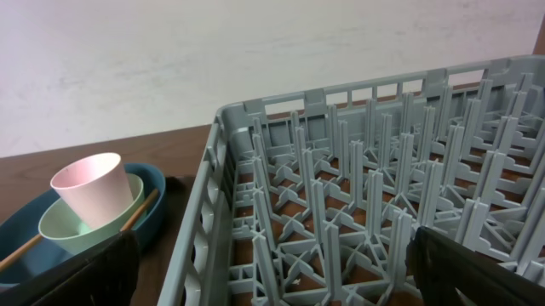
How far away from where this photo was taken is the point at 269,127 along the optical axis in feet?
1.453

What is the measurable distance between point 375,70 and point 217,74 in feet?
1.094

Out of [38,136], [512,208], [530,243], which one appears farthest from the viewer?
[38,136]

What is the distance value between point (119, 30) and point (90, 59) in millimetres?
92

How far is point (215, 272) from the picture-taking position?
0.776ft

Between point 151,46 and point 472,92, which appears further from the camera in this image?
point 151,46

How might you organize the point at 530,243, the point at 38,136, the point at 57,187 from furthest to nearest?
the point at 38,136 → the point at 57,187 → the point at 530,243

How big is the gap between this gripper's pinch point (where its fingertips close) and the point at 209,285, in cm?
15.3

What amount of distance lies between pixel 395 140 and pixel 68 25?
63.1 centimetres

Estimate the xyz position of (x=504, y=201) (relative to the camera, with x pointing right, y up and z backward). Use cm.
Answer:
(25.2, -5.3, -29.3)

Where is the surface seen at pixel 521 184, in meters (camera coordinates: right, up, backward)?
(0.285, -0.038, -0.310)

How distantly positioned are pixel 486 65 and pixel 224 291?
0.471m

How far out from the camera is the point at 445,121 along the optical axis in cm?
41.8

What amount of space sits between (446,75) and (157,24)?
20.18 inches

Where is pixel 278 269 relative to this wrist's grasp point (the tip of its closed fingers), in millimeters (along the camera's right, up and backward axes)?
(9, -78, -169)

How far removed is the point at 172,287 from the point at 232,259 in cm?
12.3

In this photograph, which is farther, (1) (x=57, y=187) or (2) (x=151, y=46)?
(2) (x=151, y=46)

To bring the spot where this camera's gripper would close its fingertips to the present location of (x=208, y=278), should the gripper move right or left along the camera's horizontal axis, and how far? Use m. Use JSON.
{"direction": "left", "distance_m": 0.049}

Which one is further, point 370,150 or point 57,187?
point 370,150

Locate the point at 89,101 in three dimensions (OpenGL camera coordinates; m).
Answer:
(-0.394, 0.110, -0.600)

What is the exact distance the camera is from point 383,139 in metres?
0.378

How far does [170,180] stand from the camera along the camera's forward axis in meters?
0.451

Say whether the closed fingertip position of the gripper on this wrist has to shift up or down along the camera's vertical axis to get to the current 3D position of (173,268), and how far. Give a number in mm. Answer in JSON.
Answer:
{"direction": "down", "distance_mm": 42}

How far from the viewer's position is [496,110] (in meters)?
0.429

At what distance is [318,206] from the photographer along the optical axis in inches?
10.19

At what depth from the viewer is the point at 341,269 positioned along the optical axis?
256mm

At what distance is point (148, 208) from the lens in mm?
344
